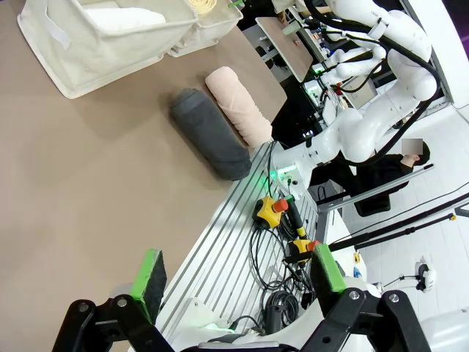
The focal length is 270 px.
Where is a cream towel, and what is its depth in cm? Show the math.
Position in the image: (239, 106)
Edge pixels: (214, 70), (264, 142)
Span in the image = √((264 − 214)² + (142 − 70)²) = 88 px
Real span ≈ 21.4 cm
Depth = focal length × real span / span in the image = 270 × 21.4 / 88 = 65.7 cm
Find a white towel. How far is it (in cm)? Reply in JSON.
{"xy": [124, 15], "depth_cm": 38.7}
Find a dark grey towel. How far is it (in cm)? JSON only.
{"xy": [208, 132], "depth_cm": 48.7}
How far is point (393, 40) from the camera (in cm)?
45.4
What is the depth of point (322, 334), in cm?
7.6
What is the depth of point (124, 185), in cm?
37.5
